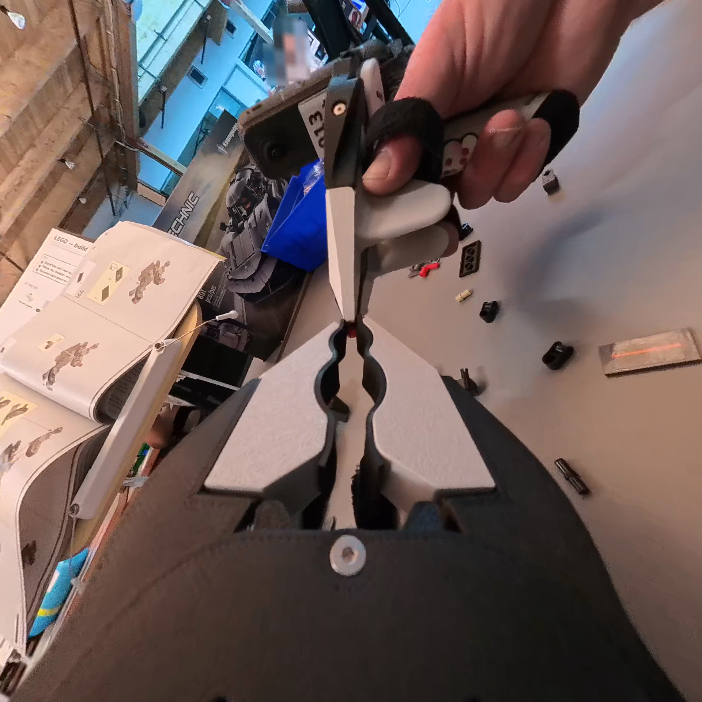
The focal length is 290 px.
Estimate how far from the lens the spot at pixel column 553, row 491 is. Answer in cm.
6.2

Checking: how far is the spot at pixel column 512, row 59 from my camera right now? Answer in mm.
134

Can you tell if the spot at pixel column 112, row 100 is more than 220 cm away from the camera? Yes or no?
Yes

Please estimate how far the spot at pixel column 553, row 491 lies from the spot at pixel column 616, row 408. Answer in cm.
11.4

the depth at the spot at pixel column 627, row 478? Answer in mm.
128

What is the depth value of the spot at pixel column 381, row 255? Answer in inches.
6.7

